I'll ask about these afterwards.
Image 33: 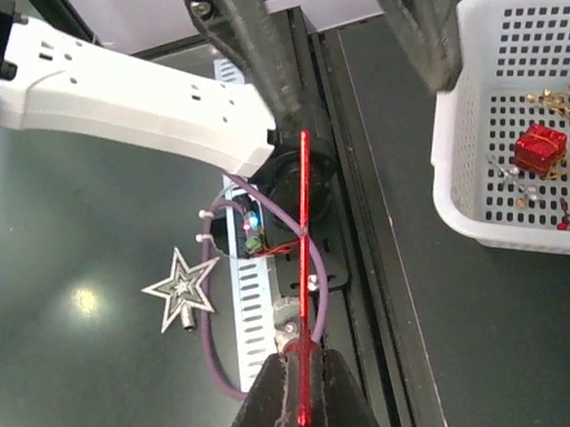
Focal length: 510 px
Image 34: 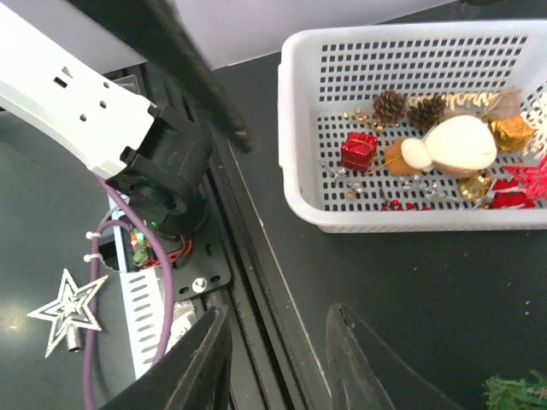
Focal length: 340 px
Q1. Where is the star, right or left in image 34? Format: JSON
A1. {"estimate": "right"}

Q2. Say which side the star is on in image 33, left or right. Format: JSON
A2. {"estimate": "left"}

